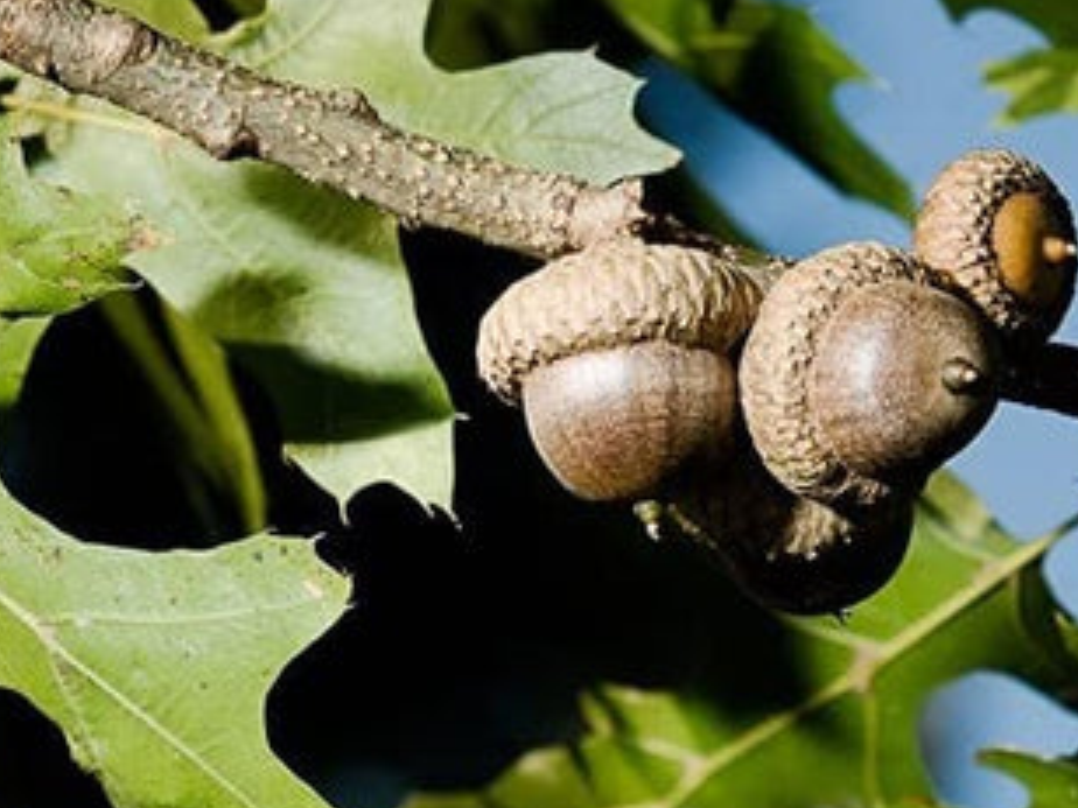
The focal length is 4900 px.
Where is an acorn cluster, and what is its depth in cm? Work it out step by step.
Position in the image: (785, 376)
Opposite edges: (533, 438), (1072, 299)
Apparent size = √((1072 − 533)² + (438 − 299)²) = 557 px
Physical size ≈ 3.2 cm
Distance = focal length × physical size ÷ apparent size = 4900 × 3.2 ÷ 557 = 28.2 cm
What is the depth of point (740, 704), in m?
0.39
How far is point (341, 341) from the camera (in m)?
0.32
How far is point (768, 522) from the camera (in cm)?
29.3
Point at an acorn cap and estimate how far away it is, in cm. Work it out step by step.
Position in the image: (614, 309)
Opposite edges: (481, 334), (761, 281)
Apparent size = √((761 − 481)² + (334 − 281)²) = 285 px
Physical size ≈ 1.6 cm
Distance = focal length × physical size ÷ apparent size = 4900 × 1.6 ÷ 285 = 27.5 cm
